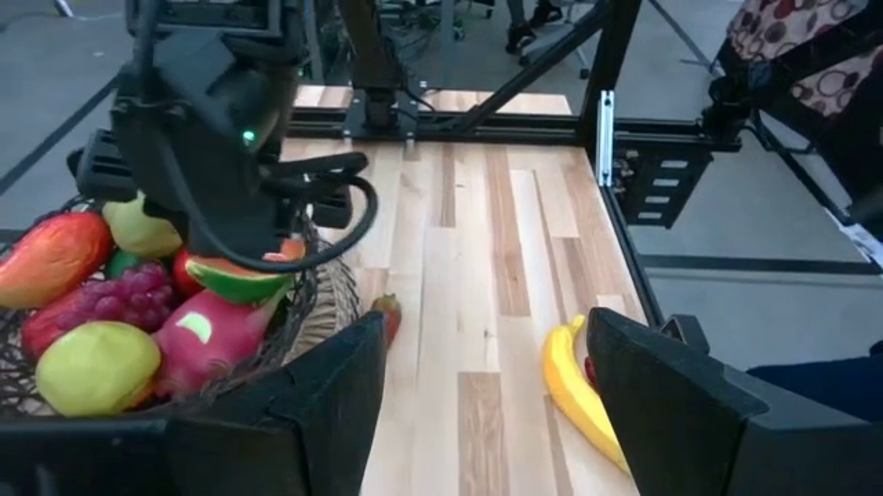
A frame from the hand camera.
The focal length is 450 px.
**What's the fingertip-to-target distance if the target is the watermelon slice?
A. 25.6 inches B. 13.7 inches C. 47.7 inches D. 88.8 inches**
B. 13.7 inches

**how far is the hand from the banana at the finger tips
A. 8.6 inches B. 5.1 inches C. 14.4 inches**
C. 14.4 inches

